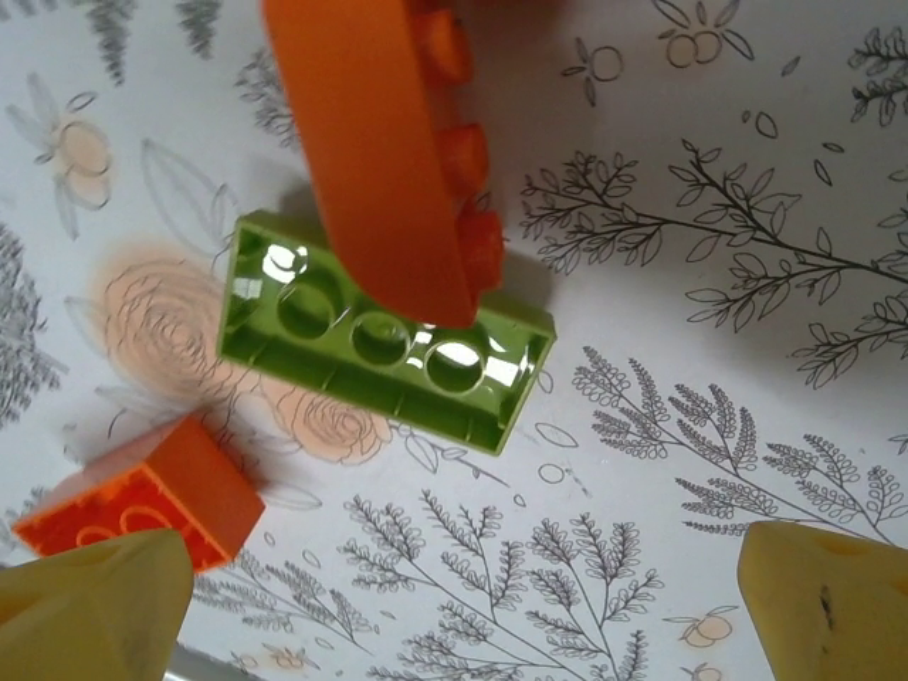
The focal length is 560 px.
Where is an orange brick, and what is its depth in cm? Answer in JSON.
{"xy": [376, 142], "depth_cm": 7.6}
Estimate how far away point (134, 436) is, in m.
0.146
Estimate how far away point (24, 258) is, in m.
0.127
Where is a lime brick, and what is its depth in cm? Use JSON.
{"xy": [385, 348], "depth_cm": 11.5}
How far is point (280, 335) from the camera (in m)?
0.117
